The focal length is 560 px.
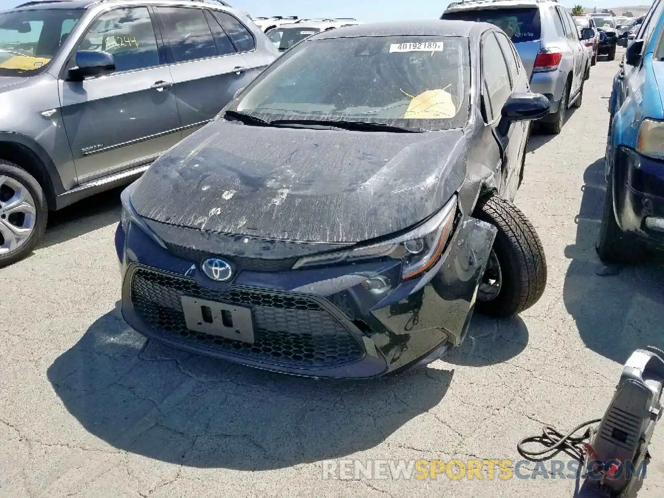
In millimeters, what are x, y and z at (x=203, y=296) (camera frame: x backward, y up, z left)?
(-2391, -201, 545)

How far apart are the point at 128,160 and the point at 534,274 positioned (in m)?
3.35

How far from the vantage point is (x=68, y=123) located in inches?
165

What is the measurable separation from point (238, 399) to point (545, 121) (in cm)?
612

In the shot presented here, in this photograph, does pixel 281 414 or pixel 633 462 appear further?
pixel 281 414

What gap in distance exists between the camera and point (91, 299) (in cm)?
350

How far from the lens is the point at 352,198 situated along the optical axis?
238cm

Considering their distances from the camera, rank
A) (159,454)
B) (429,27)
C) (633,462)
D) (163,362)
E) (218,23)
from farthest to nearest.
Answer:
(218,23) > (429,27) > (163,362) > (159,454) > (633,462)

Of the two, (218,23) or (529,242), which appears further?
(218,23)

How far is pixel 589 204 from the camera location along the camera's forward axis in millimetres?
4953

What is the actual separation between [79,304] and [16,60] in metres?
2.17

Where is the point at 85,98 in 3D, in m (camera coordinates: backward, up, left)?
(-4.29, 1.14, 1.88)

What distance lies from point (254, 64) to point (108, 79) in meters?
1.65

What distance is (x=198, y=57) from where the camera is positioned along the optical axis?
531cm

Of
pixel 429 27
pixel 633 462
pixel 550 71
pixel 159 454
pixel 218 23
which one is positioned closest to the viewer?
pixel 633 462

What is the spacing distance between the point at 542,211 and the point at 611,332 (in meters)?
1.94

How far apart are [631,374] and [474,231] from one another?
2.96ft

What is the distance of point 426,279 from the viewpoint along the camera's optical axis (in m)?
2.29

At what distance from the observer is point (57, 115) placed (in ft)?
13.5

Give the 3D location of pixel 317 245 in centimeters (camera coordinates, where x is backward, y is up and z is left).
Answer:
(-222, 1, 6)

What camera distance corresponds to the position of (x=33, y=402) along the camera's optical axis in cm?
260

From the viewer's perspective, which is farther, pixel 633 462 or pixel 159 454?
pixel 159 454

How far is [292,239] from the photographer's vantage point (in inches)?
88.3
